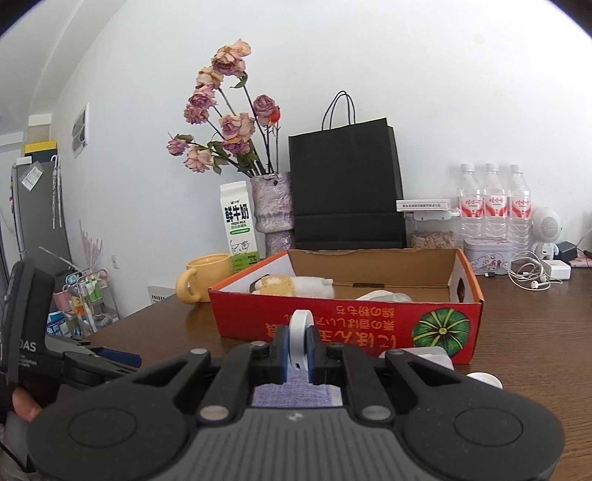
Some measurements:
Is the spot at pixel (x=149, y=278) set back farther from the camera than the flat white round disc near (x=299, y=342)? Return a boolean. True
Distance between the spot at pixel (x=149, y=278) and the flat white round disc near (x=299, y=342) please About 136cm
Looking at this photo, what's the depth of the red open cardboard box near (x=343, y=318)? About 27cm
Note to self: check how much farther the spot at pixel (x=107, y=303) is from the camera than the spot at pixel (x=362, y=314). About 135cm
